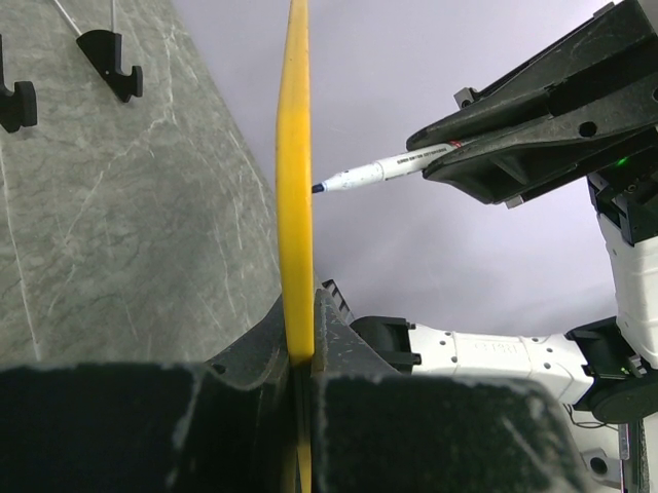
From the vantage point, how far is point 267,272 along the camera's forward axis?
0.558 meters

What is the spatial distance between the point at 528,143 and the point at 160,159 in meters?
0.386

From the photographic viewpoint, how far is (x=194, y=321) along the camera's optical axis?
38.8 centimetres

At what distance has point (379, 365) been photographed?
80mm

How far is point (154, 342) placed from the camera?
0.335m

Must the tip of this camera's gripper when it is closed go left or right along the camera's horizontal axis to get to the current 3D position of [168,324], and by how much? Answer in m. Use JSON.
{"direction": "left", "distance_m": 0.136}

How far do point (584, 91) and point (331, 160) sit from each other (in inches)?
20.39

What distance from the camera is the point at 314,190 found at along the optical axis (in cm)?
16.6

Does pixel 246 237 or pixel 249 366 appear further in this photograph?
pixel 246 237

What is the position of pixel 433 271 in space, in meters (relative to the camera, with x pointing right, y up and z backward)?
(0.190, -0.041, -0.726)

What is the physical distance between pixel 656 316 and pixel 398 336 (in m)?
0.240

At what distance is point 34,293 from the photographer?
0.864ft

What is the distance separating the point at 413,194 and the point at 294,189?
25.39 inches

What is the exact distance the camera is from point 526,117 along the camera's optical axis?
0.676 feet

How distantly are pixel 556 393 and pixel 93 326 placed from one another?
444 millimetres

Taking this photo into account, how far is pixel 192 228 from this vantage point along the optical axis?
44.7cm

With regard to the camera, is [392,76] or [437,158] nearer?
[437,158]

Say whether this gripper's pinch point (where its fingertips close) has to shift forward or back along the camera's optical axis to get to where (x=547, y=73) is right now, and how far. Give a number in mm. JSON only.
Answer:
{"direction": "forward", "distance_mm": 41}

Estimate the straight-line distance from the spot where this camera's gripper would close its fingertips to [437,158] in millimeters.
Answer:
87

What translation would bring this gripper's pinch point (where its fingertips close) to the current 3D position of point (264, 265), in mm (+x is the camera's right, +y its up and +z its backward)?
(-81, -5, -411)

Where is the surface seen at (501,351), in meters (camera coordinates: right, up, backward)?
(0.188, -0.111, -0.432)

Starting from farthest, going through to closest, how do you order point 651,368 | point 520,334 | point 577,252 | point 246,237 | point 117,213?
1. point 520,334
2. point 577,252
3. point 246,237
4. point 651,368
5. point 117,213

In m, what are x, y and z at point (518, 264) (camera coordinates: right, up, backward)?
(0.331, -0.026, -0.693)

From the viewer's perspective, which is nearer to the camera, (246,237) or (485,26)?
(246,237)

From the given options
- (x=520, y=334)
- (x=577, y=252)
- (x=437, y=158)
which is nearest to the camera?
(x=437, y=158)

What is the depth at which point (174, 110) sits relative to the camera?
0.516 m

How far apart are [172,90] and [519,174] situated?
0.472 m
